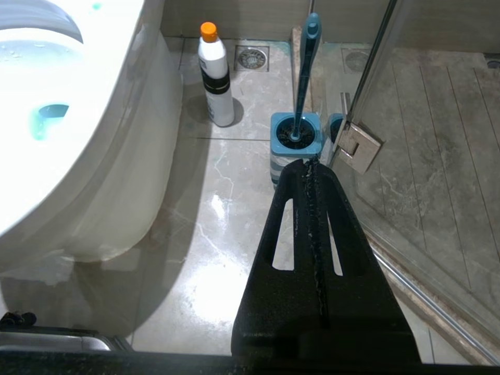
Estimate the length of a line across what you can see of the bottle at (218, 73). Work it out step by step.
Actual size ~ 5.6 cm
Endpoints: (202, 76), (228, 72)
Size in pixels = sqrt((228 - 202)**2 + (76 - 72)**2) = 26 px
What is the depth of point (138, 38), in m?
0.452
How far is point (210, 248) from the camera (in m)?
0.710
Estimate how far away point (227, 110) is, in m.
0.789
